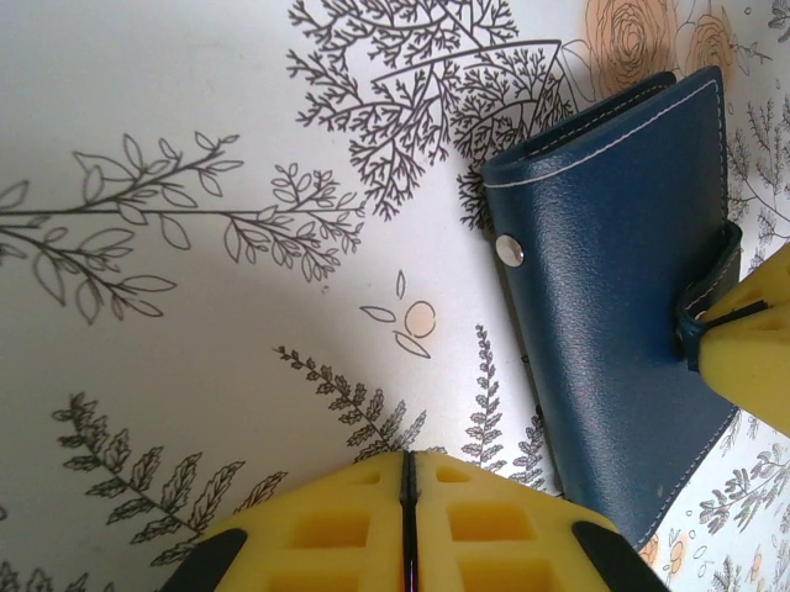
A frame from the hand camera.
Input: For alignment with the card holder at (x=617, y=310), how should the TCP move across and up or down in its own frame?
(A) left by 4.5 cm, then down by 2.5 cm
(B) right by 4.5 cm, then down by 2.5 cm
(C) right by 4.5 cm, then up by 2.5 cm
(D) left by 4.5 cm, then up by 2.5 cm
Output: (C)
Input: Determine if the end effector, advanced 1 cm along its pointing direction, would still be short of the card holder at (x=617, y=310).
(A) Yes
(B) No
Output: (A)
Input: How much must you move, and which ways, to put your fingers on the metal snap stud at (x=509, y=250)?
(A) right by 1.9 cm, then up by 4.0 cm, then forward by 1.7 cm
(B) right by 1.9 cm, then down by 4.0 cm, then forward by 1.7 cm
Output: (A)
